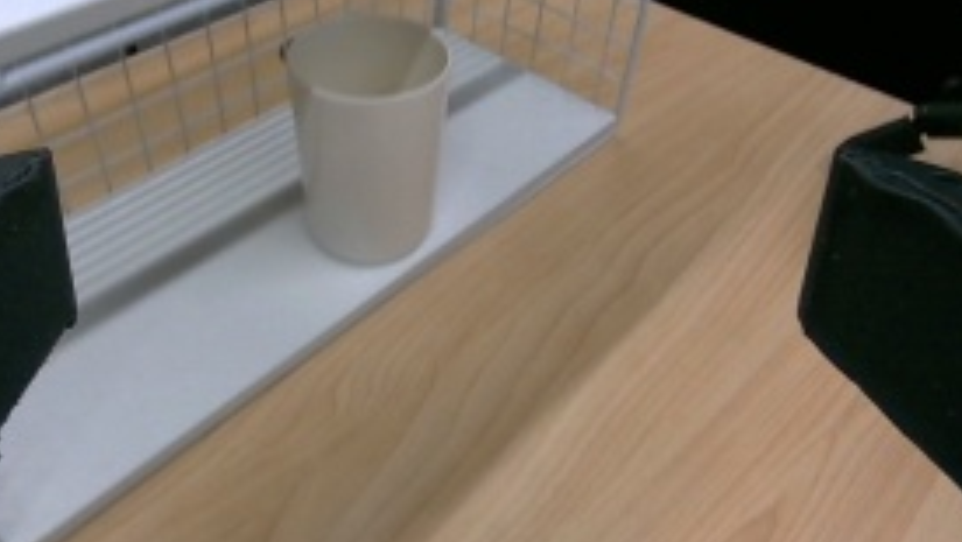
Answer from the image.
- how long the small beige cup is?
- 11.9cm.
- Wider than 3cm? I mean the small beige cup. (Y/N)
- Y.
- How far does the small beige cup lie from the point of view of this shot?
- 32.2cm.
